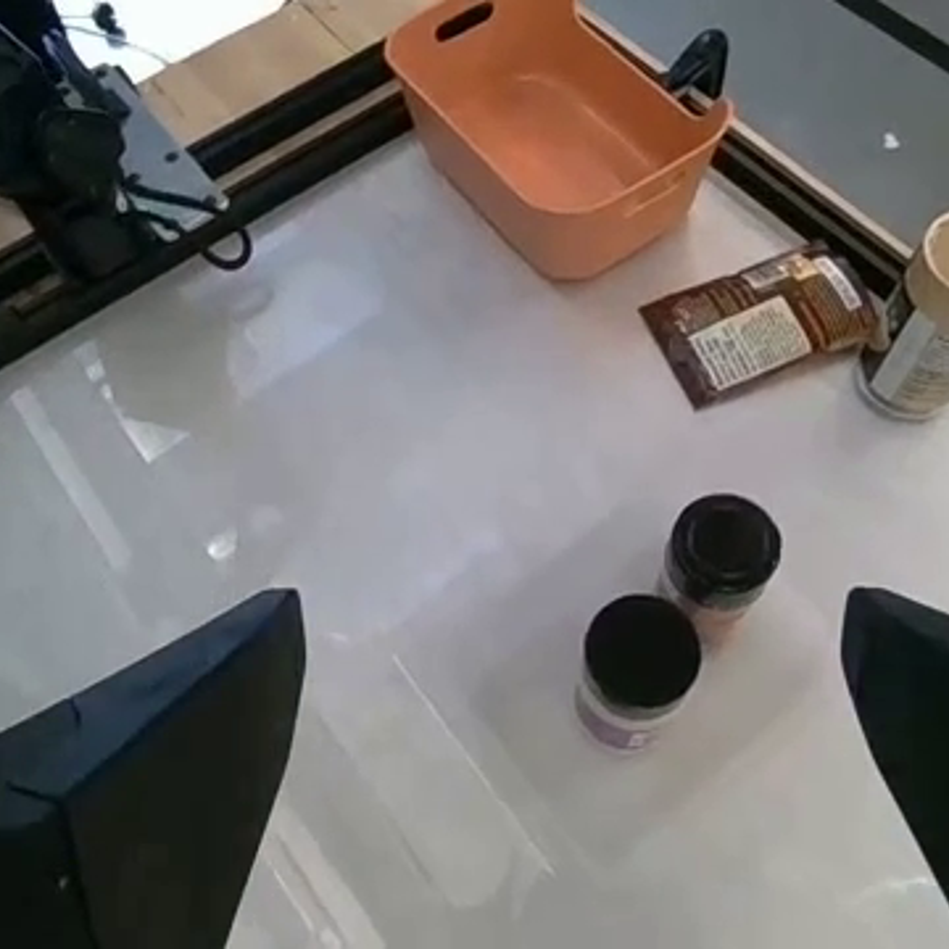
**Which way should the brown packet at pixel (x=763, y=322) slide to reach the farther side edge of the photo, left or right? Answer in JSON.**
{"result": "left"}

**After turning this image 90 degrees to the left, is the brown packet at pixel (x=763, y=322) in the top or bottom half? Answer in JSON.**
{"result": "top"}

